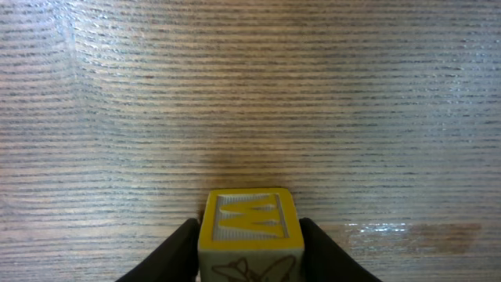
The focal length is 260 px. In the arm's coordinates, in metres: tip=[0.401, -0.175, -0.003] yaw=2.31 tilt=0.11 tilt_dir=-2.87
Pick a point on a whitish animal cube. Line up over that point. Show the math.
Whitish animal cube: at (251, 244)
Going straight down, the gripper lands at: (248, 231)
Error right in the image ≈ 0.000 m
Error up in the image ≈ 0.011 m (as if seen from straight overhead; perspective puts the point's pixel below the landing spot)
Image right, in the arm's axes = (cos(yaw), sin(yaw)) = (cos(2.31), sin(2.31)) = (-0.674, 0.739)
Image up, in the arm's axes = (-sin(yaw), cos(yaw)) = (-0.739, -0.674)
Move = error right * image right + error up * image up = 0.000 * (-0.674, 0.739) + 0.011 * (-0.739, -0.674) = (-0.008, -0.007) m
Target = tip + move = (0.401, -0.175) + (-0.008, -0.007) = (0.393, -0.182) m
Length of the move = sqrt((-0.008)^2 + (-0.007)^2) = 0.011 m
Lined up before the move (within 0.02 m)? 0.011 < 0.02, so yes
